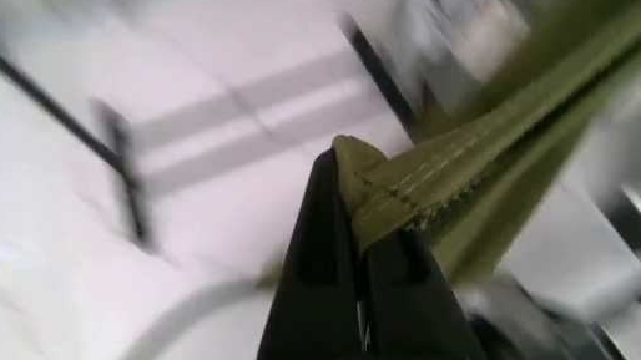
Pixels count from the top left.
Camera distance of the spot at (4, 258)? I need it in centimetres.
around 92.3 cm
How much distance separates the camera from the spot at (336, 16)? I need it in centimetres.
around 121.7 cm
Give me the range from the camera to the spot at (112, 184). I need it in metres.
around 0.994 m
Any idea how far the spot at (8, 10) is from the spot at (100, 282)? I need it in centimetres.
around 85.1 cm
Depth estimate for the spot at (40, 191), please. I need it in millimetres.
around 987 mm
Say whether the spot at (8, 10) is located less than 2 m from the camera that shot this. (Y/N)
Y
